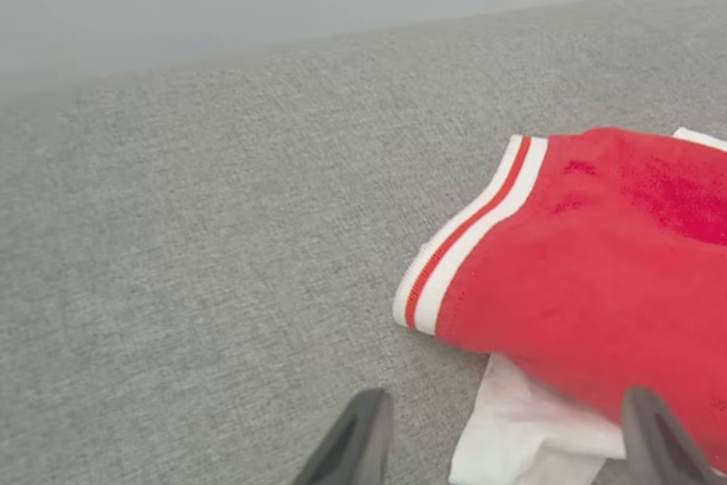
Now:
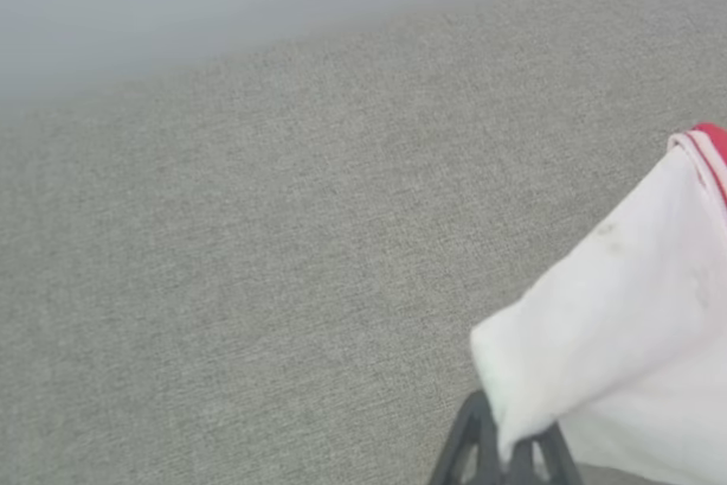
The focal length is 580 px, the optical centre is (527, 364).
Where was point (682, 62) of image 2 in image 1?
[366, 143]
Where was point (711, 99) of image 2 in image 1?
[394, 189]
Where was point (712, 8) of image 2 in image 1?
[421, 78]
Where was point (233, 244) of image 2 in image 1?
out of view
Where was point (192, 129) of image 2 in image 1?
out of view
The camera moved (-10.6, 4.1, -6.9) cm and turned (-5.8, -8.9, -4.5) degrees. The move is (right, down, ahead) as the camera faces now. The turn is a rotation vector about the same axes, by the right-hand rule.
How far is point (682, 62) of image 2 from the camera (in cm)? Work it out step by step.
Match in image 1: (366, 143)
Lens distortion: small
Corrected for the turn = (366, 143) rotated by (5.8, 8.9, 4.5) degrees = (475, 72)
Shift in x = 475 − 682 = -207 px
Pixels from centre = 475 − 527 = -52 px
Depth = (focal length × move right − pixels from centre × move ahead) ÷ shift = (580 × (-10.6) − (-52) × (-6.9)) ÷ (-207) = (-6148 − 358.8) ÷ (-207) = -6506.8 ÷ (-207) = 31.4 cm
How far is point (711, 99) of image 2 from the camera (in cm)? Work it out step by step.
Match in image 1: (394, 189)
Lens distortion: small
Corrected for the turn = (394, 189) rotated by (5.8, 8.9, 4.5) degrees = (500, 121)
Shift in x = 500 − 711 = -211 px
Pixels from centre = 500 − 527 = -27 px
Depth = (focal length × move right − pixels from centre × move ahead) ÷ shift = (580 × (-10.6) − (-27) × (-6.9)) ÷ (-211) = (-6148 − 186.3) ÷ (-211) = -6334.3 ÷ (-211) = 30.0 cm
